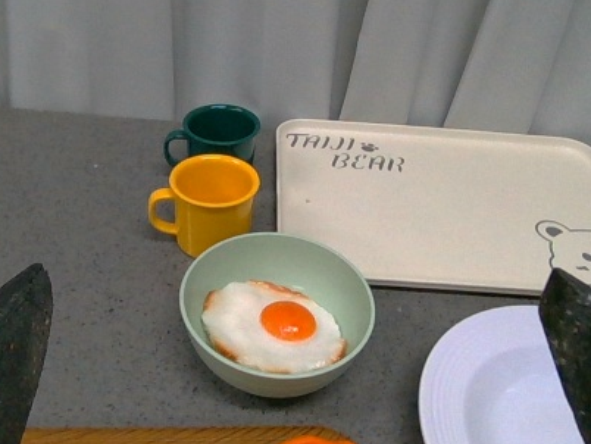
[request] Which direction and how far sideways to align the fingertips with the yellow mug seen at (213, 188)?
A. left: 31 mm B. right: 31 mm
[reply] A. left: 31 mm
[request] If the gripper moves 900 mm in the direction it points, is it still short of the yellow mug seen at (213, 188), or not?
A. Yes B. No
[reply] B. No
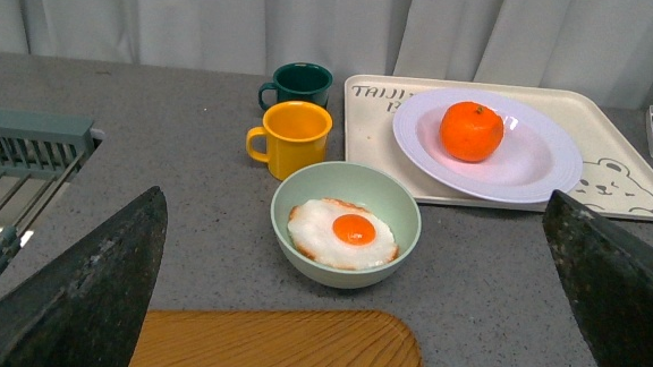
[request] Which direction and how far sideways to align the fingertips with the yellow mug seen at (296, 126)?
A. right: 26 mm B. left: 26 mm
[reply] B. left: 26 mm
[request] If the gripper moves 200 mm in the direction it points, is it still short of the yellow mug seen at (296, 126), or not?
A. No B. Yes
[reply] B. Yes
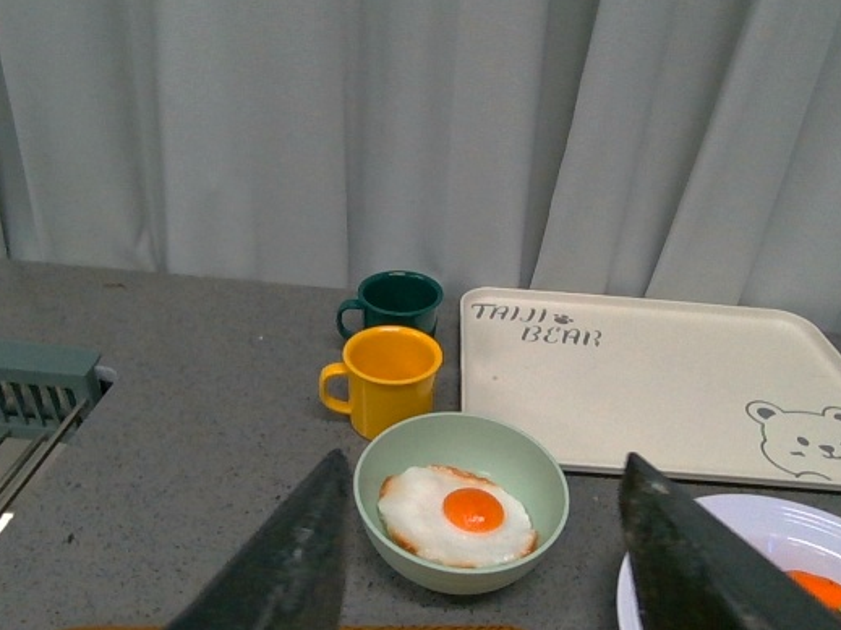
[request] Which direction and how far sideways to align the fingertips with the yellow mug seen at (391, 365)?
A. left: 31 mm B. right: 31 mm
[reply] A. left: 31 mm
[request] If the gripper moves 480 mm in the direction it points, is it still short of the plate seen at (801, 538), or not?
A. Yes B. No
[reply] B. No
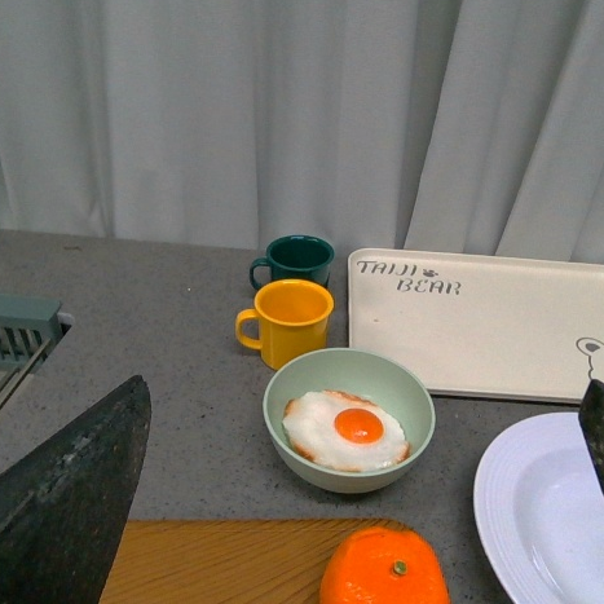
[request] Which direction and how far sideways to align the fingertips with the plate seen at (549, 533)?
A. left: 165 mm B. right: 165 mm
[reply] B. right: 165 mm
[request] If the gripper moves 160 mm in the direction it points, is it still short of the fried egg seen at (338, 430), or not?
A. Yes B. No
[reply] A. Yes
